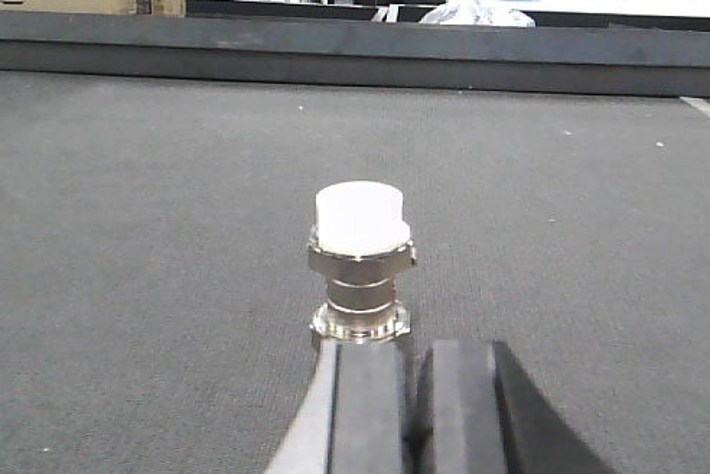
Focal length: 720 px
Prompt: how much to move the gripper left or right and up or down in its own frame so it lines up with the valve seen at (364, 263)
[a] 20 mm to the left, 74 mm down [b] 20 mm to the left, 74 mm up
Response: [a]

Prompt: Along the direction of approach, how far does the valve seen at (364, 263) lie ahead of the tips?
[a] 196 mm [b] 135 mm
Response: [a]

